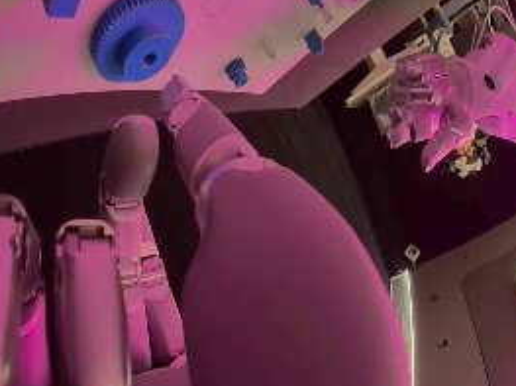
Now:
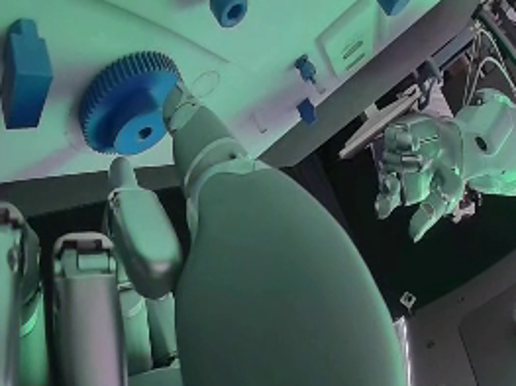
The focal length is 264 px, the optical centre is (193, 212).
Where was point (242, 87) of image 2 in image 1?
[253, 7]
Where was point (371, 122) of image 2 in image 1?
[379, 70]
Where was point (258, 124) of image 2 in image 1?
[267, 50]
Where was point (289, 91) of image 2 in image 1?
[297, 17]
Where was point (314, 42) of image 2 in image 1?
out of view
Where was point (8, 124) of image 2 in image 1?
[49, 13]
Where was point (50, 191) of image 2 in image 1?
[69, 110]
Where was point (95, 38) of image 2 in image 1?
out of view
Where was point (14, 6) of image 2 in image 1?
out of view
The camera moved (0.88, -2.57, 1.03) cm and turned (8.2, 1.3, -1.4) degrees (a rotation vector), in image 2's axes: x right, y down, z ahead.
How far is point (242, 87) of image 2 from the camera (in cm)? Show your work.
Same point in image 1: (253, 7)
Lens distortion: too large to triangulate
Depth ≈ 19.7 cm
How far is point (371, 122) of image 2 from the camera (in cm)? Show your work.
Same point in image 1: (379, 70)
Lens distortion: too large to triangulate
Depth ≈ 133.6 cm
